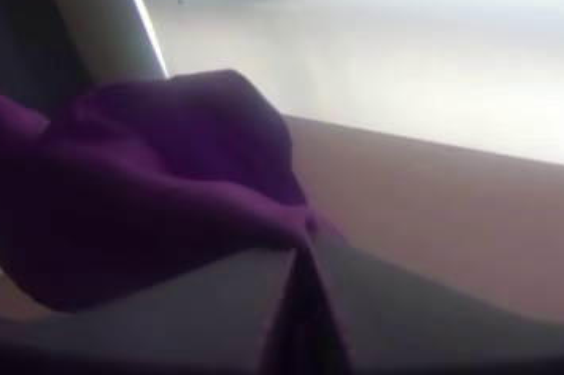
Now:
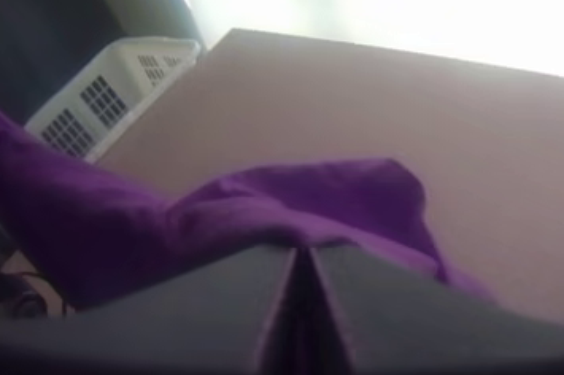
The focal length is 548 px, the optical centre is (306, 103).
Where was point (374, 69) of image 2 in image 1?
[344, 145]
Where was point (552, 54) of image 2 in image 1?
[512, 137]
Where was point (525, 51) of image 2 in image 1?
[486, 134]
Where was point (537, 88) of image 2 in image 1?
[496, 167]
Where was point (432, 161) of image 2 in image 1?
[396, 231]
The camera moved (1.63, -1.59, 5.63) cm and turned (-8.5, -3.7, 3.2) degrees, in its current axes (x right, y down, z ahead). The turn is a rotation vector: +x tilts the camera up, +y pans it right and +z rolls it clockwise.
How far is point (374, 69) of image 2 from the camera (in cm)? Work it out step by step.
Match in image 1: (344, 145)
Lens distortion: small
With the camera's turn undone = (344, 145) rotated by (8.5, 3.7, -3.2) degrees = (380, 60)
Disparity in y = 60 − 69 = -9 px, too small to triangulate
Depth by eye ≈ 86.5 cm
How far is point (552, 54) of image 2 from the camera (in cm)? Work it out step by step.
Match in image 1: (512, 137)
Lens distortion: too large to triangulate
Depth by eye ≈ 86.9 cm
